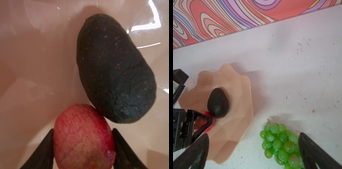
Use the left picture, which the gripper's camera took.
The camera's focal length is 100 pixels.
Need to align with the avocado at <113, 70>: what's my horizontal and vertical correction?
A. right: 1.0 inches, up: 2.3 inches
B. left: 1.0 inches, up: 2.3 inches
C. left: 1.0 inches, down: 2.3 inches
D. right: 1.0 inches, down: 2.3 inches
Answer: A.
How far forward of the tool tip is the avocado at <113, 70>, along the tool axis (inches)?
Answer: 0.4 inches
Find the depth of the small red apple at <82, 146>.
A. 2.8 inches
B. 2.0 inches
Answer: A.
